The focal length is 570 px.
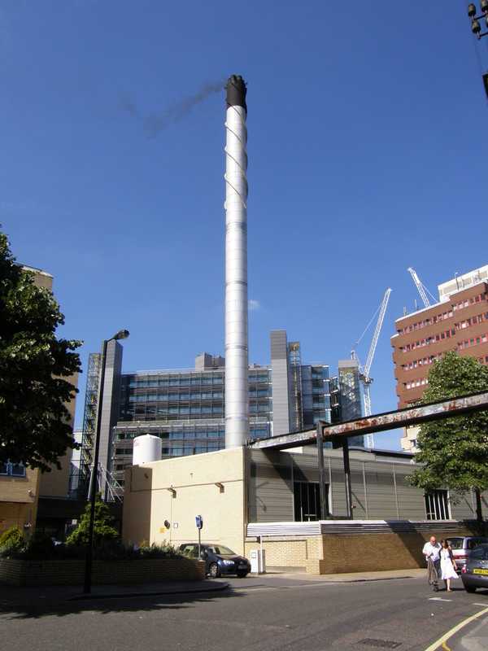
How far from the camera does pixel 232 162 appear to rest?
178 feet

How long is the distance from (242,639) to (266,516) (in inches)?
1003

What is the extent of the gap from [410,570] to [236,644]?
986 inches

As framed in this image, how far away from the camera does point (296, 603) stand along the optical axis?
15.2 metres

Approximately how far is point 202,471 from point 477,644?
97.4ft

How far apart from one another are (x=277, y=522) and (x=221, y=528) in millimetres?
4662

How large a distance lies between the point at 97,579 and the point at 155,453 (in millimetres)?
31918

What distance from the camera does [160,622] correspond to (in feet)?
39.2

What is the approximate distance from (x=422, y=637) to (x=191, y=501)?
2954 centimetres

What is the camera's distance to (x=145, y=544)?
2638cm

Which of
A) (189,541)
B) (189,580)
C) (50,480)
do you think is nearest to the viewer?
(189,580)

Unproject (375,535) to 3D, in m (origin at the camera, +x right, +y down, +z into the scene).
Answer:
(7.13, 11.37, 30.86)

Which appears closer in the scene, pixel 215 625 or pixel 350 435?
pixel 215 625

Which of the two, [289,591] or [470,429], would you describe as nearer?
[289,591]

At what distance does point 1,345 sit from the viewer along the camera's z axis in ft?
51.5

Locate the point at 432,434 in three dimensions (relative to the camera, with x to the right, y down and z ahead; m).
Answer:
(12.16, 7.01, 36.72)

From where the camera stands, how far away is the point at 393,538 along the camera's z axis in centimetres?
3169

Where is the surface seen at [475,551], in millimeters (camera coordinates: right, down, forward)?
(7294, 7115, 17922)

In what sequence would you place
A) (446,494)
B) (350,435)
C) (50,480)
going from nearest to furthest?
(350,435) → (446,494) → (50,480)

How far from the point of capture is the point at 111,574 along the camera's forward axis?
2069 cm

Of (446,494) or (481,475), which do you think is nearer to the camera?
(481,475)

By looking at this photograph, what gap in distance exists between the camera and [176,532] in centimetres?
3922

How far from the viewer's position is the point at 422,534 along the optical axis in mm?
33438
